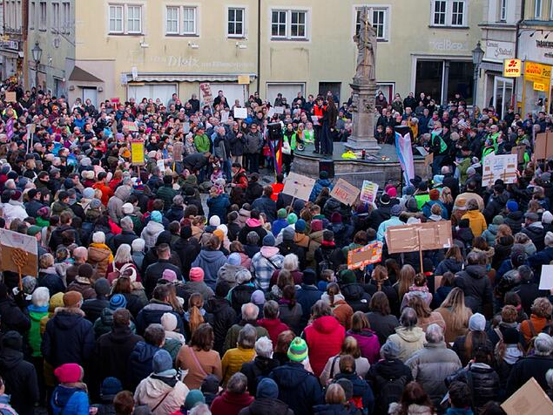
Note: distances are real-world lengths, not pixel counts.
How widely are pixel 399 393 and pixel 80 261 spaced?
4.57 meters

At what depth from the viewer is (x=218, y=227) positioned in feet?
43.2

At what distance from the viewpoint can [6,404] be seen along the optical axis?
7.25m

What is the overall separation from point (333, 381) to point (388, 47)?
35874mm

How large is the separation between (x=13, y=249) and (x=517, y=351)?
540cm

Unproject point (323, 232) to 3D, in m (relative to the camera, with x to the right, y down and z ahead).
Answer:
(0.64, 0.34, 12.99)

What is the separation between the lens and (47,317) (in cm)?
959

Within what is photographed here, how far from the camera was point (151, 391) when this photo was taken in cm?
747

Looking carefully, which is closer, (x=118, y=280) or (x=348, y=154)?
(x=118, y=280)

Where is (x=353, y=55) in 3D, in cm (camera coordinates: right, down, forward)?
(339, -672, 4243)

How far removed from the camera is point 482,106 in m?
37.8

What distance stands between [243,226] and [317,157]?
421 inches

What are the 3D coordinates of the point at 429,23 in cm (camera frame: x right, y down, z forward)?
(679, -816, 4252)

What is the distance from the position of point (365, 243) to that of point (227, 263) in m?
2.26

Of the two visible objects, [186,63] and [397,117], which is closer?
[397,117]

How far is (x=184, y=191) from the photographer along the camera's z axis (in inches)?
661

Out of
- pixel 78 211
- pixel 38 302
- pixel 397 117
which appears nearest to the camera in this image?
pixel 38 302

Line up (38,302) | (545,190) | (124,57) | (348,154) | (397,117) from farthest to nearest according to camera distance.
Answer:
(124,57) → (397,117) → (348,154) → (545,190) → (38,302)

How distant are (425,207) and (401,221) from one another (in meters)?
1.76

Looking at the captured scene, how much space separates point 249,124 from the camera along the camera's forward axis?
27.8 metres

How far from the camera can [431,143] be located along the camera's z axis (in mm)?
24903

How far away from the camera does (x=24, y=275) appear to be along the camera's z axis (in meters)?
10.6

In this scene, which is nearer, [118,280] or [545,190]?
[118,280]
